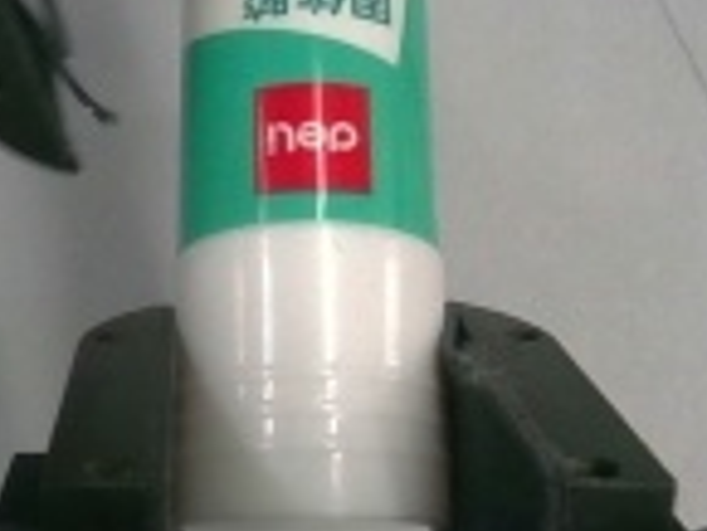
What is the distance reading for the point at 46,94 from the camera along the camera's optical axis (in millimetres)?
108

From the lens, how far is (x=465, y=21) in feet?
0.75

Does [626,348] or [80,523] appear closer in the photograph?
[80,523]

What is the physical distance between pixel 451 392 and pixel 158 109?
146 millimetres

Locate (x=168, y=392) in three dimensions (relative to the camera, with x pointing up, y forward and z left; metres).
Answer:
(-0.010, 0.079, 0.014)

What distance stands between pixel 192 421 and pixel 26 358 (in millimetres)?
126

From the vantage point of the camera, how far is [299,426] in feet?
0.25

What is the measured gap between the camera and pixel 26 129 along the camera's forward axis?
0.10m

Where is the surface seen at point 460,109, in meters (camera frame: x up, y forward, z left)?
(0.031, 0.220, -0.021)

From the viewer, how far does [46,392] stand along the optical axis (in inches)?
7.62

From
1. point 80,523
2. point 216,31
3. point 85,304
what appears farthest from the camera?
point 85,304

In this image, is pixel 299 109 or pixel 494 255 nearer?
pixel 299 109

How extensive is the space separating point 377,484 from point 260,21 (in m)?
0.04

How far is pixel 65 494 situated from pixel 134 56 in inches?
6.61

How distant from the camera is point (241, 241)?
81 millimetres

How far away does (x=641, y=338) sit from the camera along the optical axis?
20.4cm

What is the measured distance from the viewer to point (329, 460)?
7.6cm

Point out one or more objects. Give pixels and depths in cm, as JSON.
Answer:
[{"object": "stick", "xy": [304, 46], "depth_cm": 8.5}]
